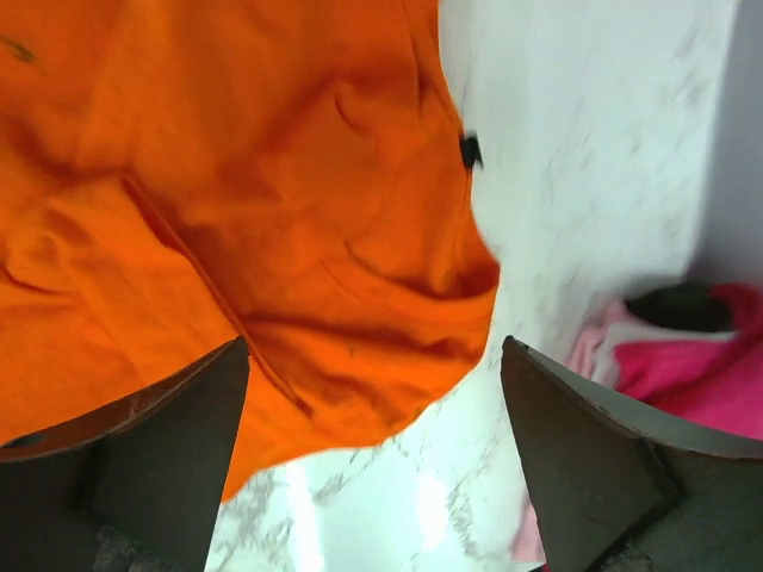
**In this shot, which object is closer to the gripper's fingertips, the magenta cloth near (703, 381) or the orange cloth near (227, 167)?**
The orange cloth

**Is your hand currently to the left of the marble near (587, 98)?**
Yes

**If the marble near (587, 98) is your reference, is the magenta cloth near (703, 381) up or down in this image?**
Down

